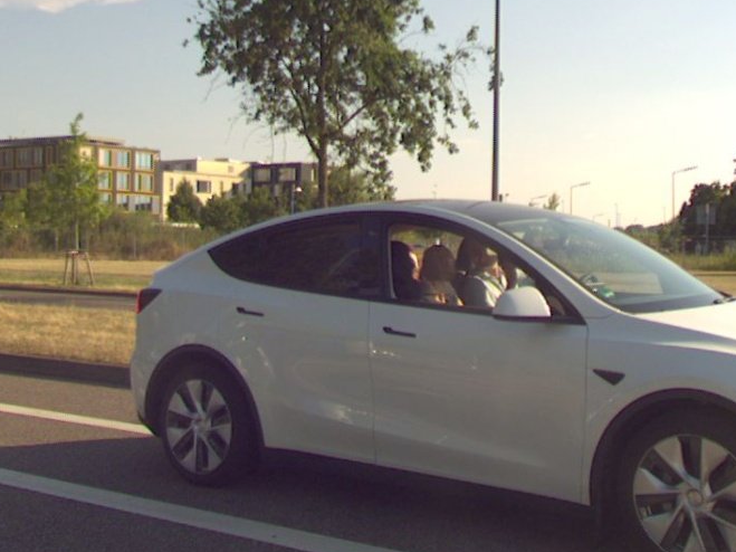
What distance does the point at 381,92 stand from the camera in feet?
93.1

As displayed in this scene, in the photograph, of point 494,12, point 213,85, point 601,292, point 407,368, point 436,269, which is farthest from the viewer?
point 213,85

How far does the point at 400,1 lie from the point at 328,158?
14.7ft

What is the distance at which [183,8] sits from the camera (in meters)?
27.4

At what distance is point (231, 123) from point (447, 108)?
234 inches

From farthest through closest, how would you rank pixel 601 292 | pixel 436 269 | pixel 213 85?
1. pixel 213 85
2. pixel 436 269
3. pixel 601 292

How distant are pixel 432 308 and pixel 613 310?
3.01ft

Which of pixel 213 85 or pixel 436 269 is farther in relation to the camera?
pixel 213 85

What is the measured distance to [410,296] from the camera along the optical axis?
19.6 feet

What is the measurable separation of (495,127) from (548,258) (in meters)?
21.0

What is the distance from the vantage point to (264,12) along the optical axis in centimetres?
2721

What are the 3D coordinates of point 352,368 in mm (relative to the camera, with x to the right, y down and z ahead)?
(-77, 453, 5675)

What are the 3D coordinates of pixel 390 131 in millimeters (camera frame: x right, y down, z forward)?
(655, -3982, 31257)

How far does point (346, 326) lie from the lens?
18.8 feet

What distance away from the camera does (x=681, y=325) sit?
4.84m

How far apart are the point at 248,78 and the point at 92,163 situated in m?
7.32

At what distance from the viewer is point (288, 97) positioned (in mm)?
32465

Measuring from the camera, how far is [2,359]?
11612 mm

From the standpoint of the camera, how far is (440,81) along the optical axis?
2711 centimetres

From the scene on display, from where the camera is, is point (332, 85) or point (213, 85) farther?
point (213, 85)

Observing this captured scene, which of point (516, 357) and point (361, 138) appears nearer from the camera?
point (516, 357)

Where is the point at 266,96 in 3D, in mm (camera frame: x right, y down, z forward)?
(-2676, -4600, 29091)

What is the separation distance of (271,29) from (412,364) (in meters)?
23.4
